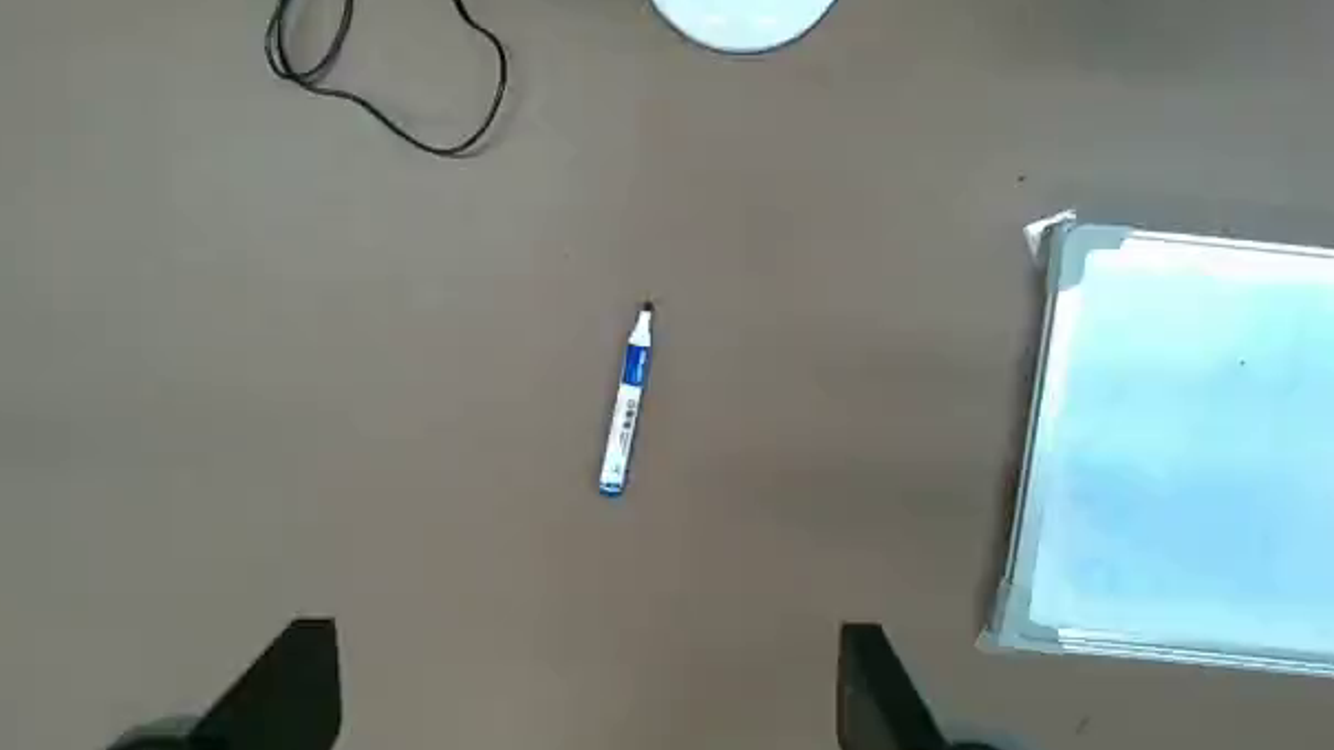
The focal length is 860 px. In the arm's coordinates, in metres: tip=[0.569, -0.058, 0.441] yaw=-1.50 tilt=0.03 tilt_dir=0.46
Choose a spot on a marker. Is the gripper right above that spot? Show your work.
Marker: pixel (625, 400)
Going straight down, the gripper lands at: (645, 372)
Gap right in the image: about -0.013 m
Gap up in the image: about -0.019 m
Image right, in the arm's axes = (cos(yaw), sin(yaw)) = (cos(-1.50), sin(-1.50)) = (0.071, -0.997)
Image up, in the arm's axes = (-sin(yaw), cos(yaw)) = (0.997, 0.071)
Move = gap right * image right + gap up * image up = -0.013 * (0.071, -0.997) + (-0.019) * (0.997, 0.071) = (-0.020, 0.012) m
Target = tip + move = (0.569, -0.058) + (-0.020, 0.012) = (0.549, -0.046) m
Length of the move = sqrt((-0.020)^2 + 0.012^2) = 0.023 m
Lined up (within 0.02 m)? 0.023 >= 0.02, so no
